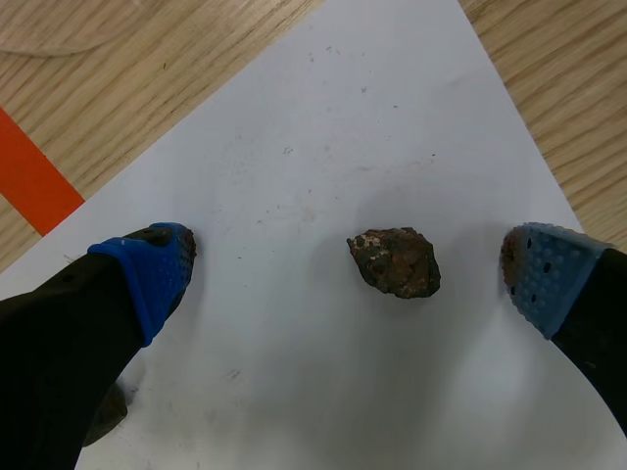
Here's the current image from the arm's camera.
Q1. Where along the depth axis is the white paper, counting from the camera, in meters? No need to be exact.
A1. 0.13 m.

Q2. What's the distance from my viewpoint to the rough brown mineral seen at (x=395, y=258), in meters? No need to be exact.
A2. 0.10 m.

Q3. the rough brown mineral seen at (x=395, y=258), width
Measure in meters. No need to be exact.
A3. 0.02 m.

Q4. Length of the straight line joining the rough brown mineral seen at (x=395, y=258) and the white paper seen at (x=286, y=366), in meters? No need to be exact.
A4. 0.06 m.

